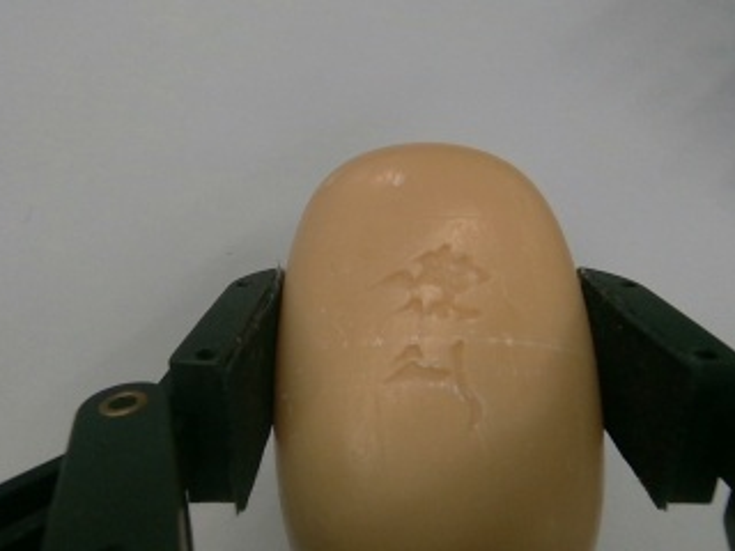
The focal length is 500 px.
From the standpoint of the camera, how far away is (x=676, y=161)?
200 millimetres

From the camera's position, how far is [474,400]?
72mm

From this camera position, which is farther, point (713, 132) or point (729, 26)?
point (729, 26)

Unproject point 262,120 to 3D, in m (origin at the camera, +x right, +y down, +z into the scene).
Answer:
(-0.045, -0.066, 0.214)

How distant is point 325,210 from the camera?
3.57 inches

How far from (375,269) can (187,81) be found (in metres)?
0.19

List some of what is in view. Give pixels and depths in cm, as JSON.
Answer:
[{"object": "peach-coloured soap bar", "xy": [439, 354], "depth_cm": 7.4}]

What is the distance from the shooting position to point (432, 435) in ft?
0.23

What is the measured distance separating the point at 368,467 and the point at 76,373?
13.1 cm

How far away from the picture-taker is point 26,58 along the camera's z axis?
0.772 feet

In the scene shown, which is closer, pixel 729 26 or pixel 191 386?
pixel 191 386

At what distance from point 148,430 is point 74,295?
0.449 feet

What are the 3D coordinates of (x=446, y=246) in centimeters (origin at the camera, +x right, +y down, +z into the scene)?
(1.3, -0.5, 8.1)

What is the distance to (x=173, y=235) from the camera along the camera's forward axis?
7.33 inches

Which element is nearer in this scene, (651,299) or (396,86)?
(651,299)

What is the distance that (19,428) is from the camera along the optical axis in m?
0.15

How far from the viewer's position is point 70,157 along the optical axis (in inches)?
8.09

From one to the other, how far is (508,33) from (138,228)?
0.628 ft
